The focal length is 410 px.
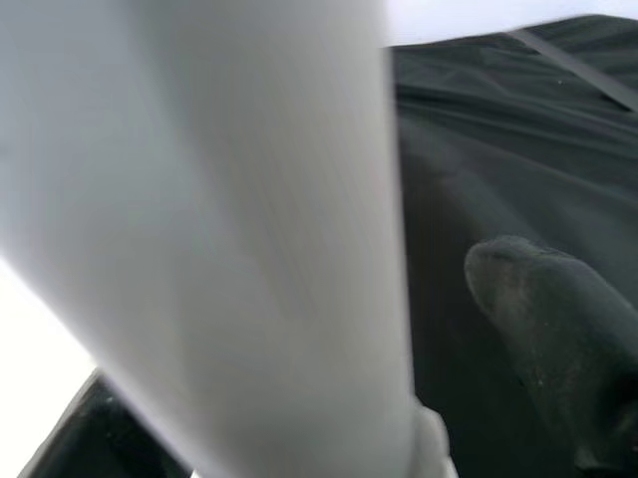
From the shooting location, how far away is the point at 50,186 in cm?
12.0

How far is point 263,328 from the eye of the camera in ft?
0.255

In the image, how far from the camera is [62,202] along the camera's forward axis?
0.118m

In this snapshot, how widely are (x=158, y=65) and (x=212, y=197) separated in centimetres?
3.7

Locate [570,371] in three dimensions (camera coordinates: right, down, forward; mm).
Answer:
(43, 24, 69)

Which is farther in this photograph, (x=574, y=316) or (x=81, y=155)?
(x=81, y=155)

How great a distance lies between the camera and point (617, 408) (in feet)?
0.195

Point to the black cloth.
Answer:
(498, 148)

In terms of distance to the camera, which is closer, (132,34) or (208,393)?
(208,393)

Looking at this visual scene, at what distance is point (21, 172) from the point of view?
0.411 ft

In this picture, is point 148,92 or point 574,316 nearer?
point 574,316

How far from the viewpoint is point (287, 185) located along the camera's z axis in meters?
0.105

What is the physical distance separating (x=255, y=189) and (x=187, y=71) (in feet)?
0.111

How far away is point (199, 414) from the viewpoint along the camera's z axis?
6.6 cm

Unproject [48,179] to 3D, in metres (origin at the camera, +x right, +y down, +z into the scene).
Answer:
(-0.080, -0.016, 0.119)

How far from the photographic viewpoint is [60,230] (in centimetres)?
11.7

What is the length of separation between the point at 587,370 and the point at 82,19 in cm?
12.8
